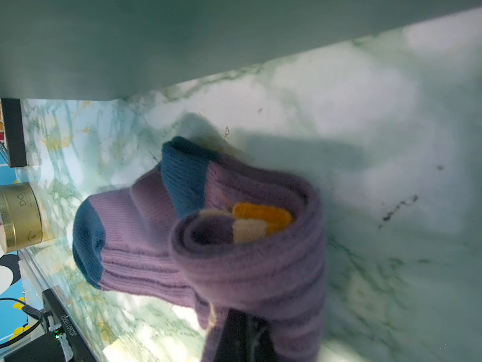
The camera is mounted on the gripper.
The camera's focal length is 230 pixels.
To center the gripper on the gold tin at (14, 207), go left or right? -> left
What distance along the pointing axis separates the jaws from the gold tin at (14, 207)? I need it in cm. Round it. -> 22
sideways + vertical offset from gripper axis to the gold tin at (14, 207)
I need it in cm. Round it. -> left by 33 and down by 10
